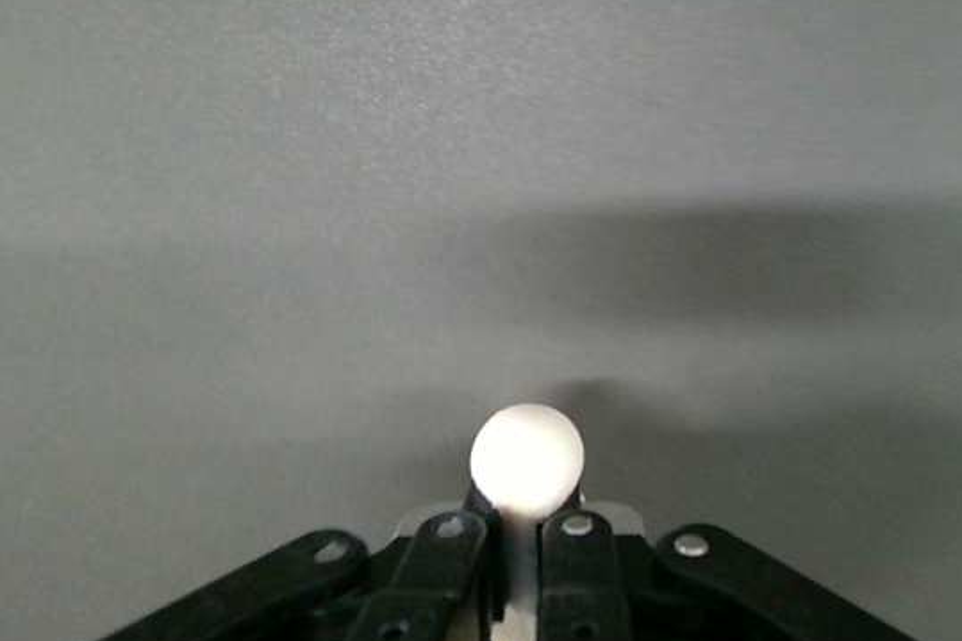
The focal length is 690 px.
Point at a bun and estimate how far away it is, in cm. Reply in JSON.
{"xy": [529, 457], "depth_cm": 13.3}
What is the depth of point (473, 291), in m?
0.182
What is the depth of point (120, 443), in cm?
19.5
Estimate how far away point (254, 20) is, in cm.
17.7
